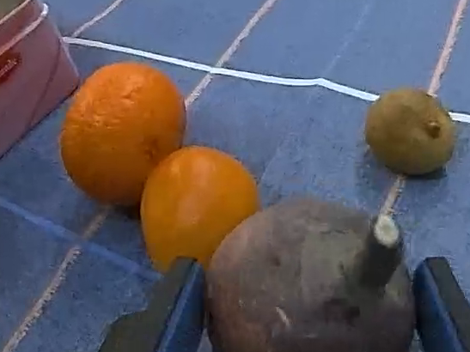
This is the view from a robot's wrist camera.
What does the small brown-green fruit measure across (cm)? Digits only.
2.8
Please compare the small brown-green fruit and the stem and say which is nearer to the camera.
stem
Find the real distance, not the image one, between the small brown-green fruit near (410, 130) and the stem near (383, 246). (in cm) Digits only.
7.3
